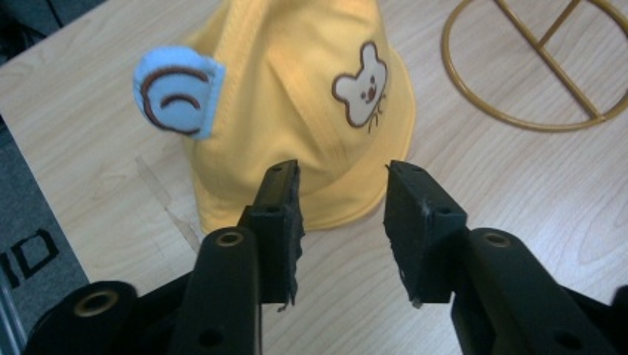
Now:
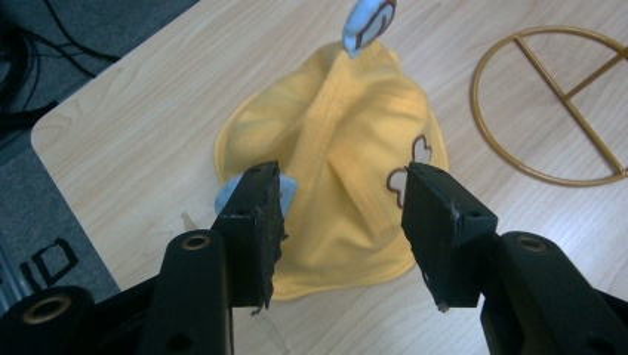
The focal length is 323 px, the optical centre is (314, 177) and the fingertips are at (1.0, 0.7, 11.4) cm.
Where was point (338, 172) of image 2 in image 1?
[278, 73]
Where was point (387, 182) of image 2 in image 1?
[332, 88]
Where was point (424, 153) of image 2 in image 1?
[376, 65]
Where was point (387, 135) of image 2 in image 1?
[331, 36]
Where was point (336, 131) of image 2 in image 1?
[272, 21]
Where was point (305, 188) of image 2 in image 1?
[233, 76]
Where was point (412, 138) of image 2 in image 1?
[360, 41]
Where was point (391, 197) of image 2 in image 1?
[339, 108]
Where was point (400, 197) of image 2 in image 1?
[349, 110]
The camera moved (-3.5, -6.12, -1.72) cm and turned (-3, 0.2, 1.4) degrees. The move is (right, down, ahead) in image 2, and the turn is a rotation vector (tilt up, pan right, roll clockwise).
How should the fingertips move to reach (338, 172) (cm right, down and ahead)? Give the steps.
In image 1: (278, 73)
Lens distortion: small
Corrected for the turn = (278, 73) rotated by (3, -0.2, -1.4) degrees = (273, 55)
Parallax in y = 55 - 172 = -117 px
Pixels from centre = 55 - 177 = -122 px
Depth = (focal length * move down - pixels from centre * move ahead) / parallax = (323 * (-6.12) - (-122) * (-1.72)) / (-117) = (-1976.76 - 209.84) / (-117) = -2186.6 / (-117) = 18.7 cm
Right of the camera = (x - centre x) * depth / focal length = (338 - 314) * 18.7 / 323 = 1.4 cm
Down from the camera = (y - centre y) * depth / focal length = (172 - 177) * 18.7 / 323 = -0.3 cm
From the fingertips = (right, down, depth) - fingertips = (1.4, -0.3, 18.7) - (1.0, 0.7, 11.4) = (0.4, -1.0, 7.3) cm
Would the fingertips close on that exact spot? no
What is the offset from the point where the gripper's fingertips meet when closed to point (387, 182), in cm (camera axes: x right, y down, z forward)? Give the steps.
In image 1: (332, 88)
Lens distortion: small
Corrected for the turn = (332, 88) rotated by (3, -0.2, -1.4) degrees = (329, 69)
Parallax in y = 69 - 182 = -113 px
Pixels from centre = 69 - 177 = -108 px
Depth = (focal length * move down - pixels from centre * move ahead) / parallax = (323 * (-6.12) - (-108) * (-1.72)) / (-113) = (-1976.76 - 185.76) / (-113) = -2162.52 / (-113) = 19.1 cm
Right of the camera = (x - centre x) * depth / focal length = (387 - 314) * 19.1 / 323 = 4.3 cm
Down from the camera = (y - centre y) * depth / focal length = (182 - 177) * 19.1 / 323 = 0.3 cm
From the fingertips = (right, down, depth) - fingertips = (4.3, 0.3, 19.1) - (1.0, 0.7, 11.4) = (3.3, -0.4, 7.7) cm
Would the fingertips close on that exact spot? no
